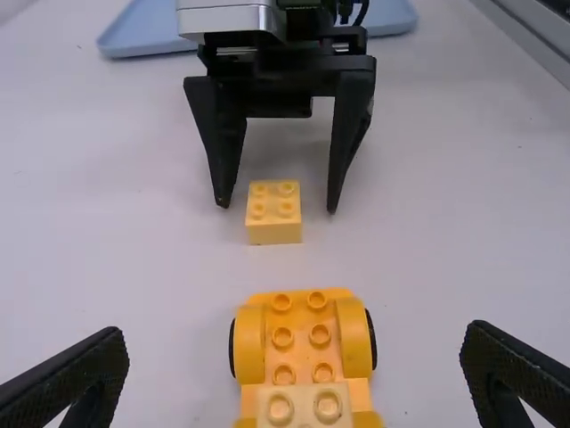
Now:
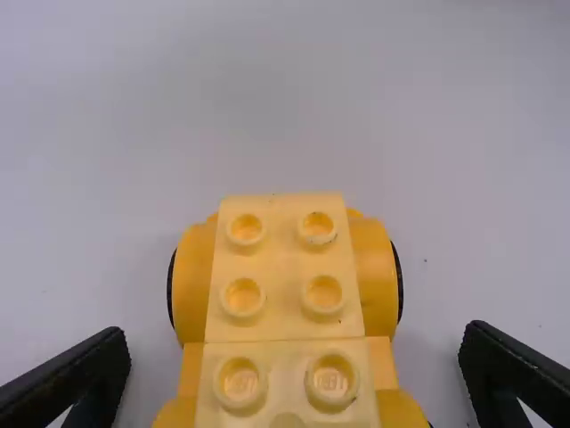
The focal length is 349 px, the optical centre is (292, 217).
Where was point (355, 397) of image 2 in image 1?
[341, 415]
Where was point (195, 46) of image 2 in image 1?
hidden
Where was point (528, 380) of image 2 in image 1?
on the gripper
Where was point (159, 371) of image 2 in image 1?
[220, 403]
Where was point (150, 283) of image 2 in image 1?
[208, 340]
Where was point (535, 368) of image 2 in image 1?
on the gripper
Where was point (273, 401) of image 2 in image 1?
[297, 418]
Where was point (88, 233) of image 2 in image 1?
[161, 303]
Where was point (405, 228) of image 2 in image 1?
[389, 292]
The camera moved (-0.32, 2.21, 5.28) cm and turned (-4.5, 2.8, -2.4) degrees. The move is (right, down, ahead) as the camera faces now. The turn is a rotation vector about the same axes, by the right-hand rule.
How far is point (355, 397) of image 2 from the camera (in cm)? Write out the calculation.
Match in image 1: (341, 415)
Lens distortion: small
Without the rotation = (341, 415) rotated by (4.5, -2.8, 2.4) degrees = (315, 381)
Parallax in x = 315 - 355 = -40 px
Pixels from centre = 315 - 292 = 23 px
Depth = (focal length × move right - pixels from centre × move ahead) / parallax = (349 × (-0.32) - 23 × 5.28) / (-40) = (-111.68 - 121.44) / (-40) = -233.12 / (-40) = 5.8 cm
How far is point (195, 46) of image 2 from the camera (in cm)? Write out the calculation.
Match in image 1: hidden, so can't triangulate
Depth ≈ 21.7 cm
